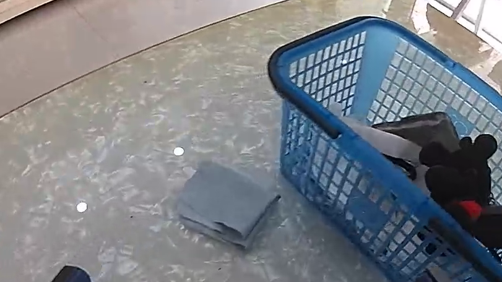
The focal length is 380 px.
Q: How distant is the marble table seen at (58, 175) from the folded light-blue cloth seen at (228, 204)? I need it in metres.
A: roughly 0.182 m
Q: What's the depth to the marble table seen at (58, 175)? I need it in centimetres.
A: It's roughly 35.9 cm from the lens.
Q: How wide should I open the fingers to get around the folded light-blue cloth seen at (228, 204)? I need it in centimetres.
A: I'd estimate 8.7 cm.
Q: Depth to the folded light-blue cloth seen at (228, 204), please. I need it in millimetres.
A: The depth is 342 mm.
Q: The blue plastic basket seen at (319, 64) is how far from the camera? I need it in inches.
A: 13.2 in from the camera.
